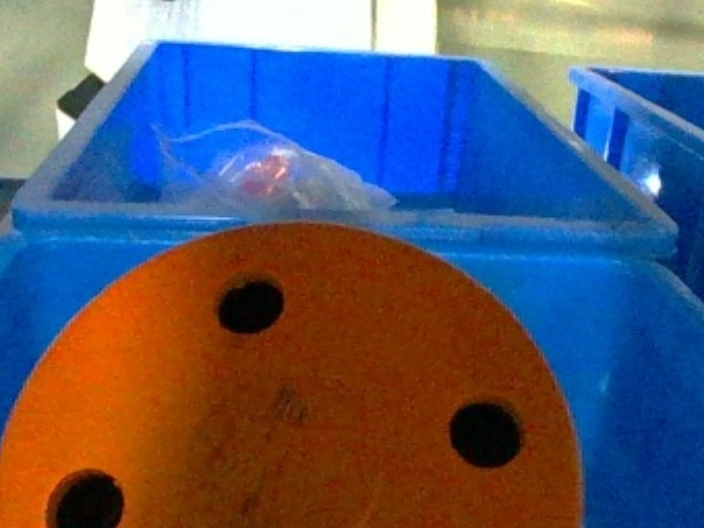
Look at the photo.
the spot at pixel [485, 483] further from lens than the spot at pixel [649, 357]
No.
Depth estimate for the orange cap near [286, 506], please.
65 millimetres.
How far does the camera sit from the spot at pixel [42, 475]?
68 millimetres.
Find the distance between the spot at pixel [15, 435] and the camera.
69 millimetres.
Which is nearer to the camera, would you say: the spot at pixel [580, 181] or the spot at pixel [131, 282]?
The spot at pixel [131, 282].
How much distance separates the camera from the spot at pixel [558, 129]?
625 millimetres.
